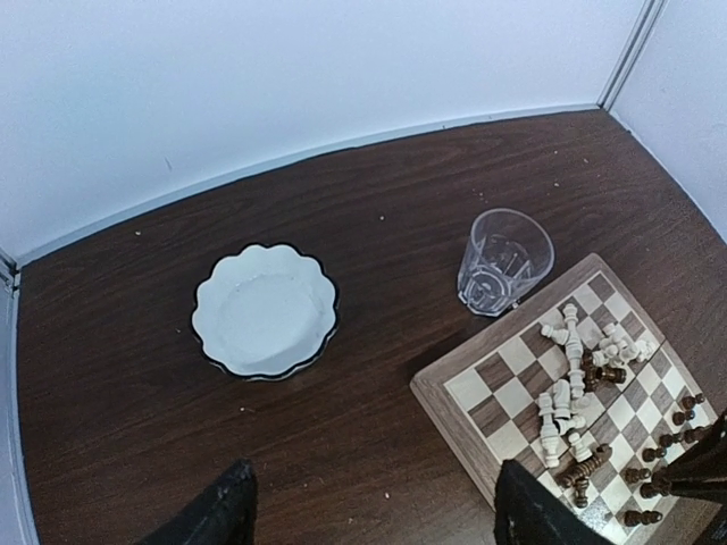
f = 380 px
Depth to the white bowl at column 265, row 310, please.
Its depth is about 371 mm.

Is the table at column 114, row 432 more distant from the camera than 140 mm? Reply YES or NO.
YES

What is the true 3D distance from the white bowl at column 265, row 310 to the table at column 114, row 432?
Looks like 204 mm.

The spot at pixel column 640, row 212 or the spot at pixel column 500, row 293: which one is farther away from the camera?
The spot at pixel column 640, row 212 is more distant.

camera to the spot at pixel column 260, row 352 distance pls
I'd say 349 mm.

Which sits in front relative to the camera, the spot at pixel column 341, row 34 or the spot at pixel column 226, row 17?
That would be the spot at pixel column 226, row 17.

